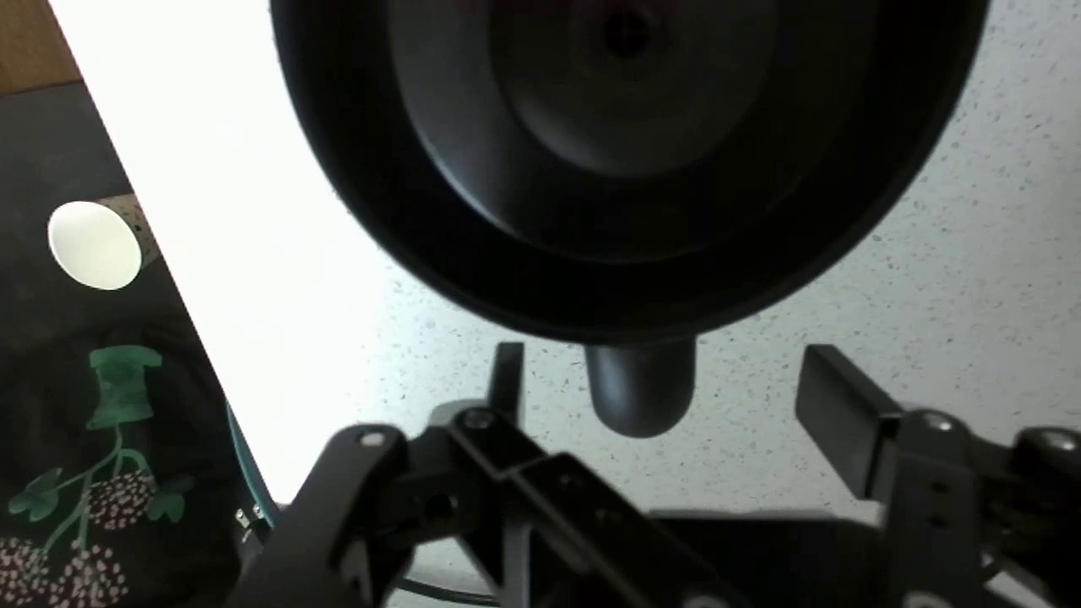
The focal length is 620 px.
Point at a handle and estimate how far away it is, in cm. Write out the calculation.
Position in the image: (639, 372)
Endpoints: (591, 393), (694, 384)
Apparent span = sqrt((694 - 591)**2 + (393 - 384)**2) = 103 px
Actual span ~ 2.7 cm
Distance from the camera = focal length * actual span / apparent span = 620 * 2.7 / 103 = 16.3 cm
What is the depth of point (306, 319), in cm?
33.1
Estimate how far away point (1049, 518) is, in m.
0.111
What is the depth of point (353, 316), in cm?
33.1
